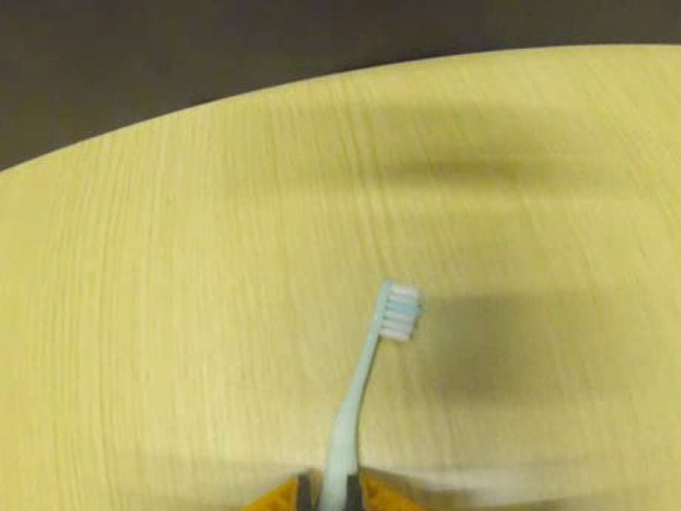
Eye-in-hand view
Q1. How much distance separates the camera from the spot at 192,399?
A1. about 15.1 cm

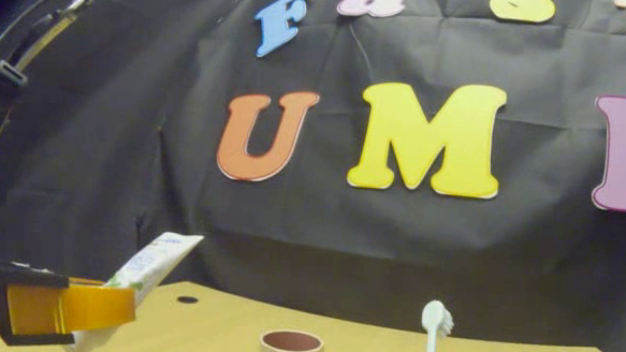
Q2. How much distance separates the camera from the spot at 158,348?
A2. about 49.6 cm

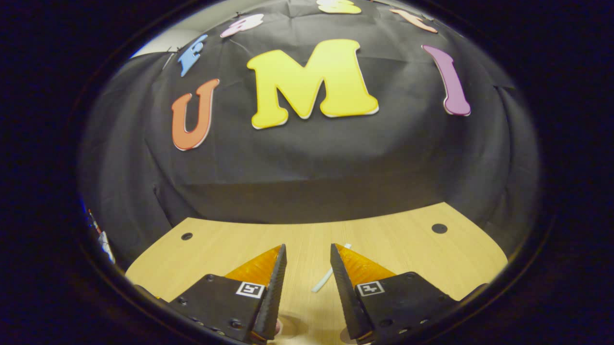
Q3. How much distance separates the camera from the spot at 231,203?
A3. about 51.3 cm

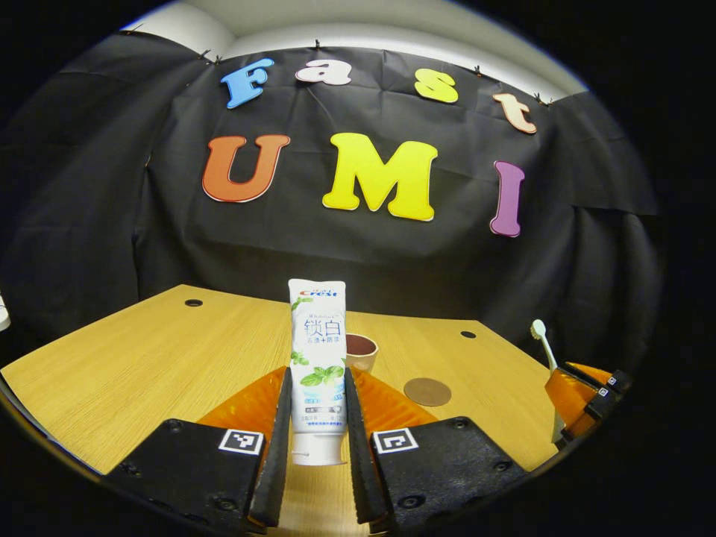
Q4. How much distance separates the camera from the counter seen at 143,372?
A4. about 21.7 cm

